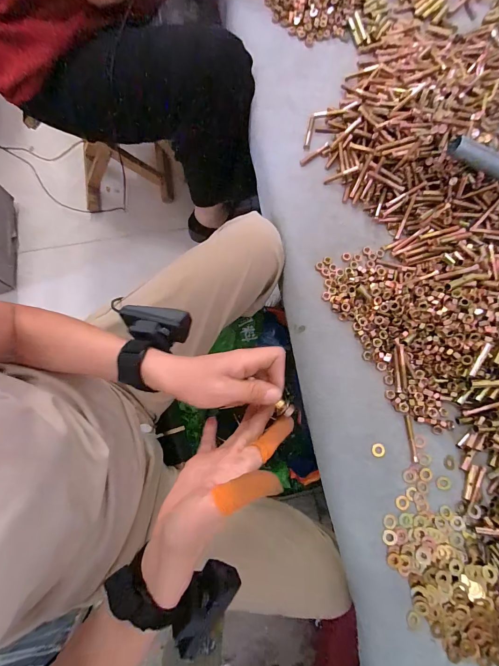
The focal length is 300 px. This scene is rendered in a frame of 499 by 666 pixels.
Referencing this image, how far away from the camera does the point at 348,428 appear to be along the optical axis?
384mm

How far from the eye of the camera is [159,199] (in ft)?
3.11

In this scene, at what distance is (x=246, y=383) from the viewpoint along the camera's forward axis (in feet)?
0.93

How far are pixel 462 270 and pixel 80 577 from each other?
56.4 centimetres

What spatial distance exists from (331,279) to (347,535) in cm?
32.8

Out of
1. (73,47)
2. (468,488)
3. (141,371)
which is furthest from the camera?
(73,47)

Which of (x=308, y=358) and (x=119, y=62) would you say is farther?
(x=119, y=62)

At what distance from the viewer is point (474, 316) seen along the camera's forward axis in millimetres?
377

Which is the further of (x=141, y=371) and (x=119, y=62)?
(x=119, y=62)

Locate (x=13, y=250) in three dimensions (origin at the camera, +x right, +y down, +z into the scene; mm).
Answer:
(-659, -226, 870)

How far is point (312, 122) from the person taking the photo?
0.50 metres

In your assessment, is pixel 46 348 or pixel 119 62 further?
pixel 119 62

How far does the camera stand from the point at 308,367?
0.41m

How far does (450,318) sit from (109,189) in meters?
0.97

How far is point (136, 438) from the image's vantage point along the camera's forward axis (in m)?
0.40

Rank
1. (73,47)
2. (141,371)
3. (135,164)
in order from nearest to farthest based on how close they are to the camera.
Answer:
(141,371) < (73,47) < (135,164)

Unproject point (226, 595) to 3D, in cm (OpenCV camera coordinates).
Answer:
(-2.0, 22.4, 24.7)

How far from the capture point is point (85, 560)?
0.30 metres

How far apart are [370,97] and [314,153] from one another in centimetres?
11.4

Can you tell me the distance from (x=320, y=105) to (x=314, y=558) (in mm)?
662

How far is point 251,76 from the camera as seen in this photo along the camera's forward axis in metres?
0.51

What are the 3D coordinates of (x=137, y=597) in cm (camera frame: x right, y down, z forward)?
(-8.6, 20.4, 22.2)

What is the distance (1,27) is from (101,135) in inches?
7.22
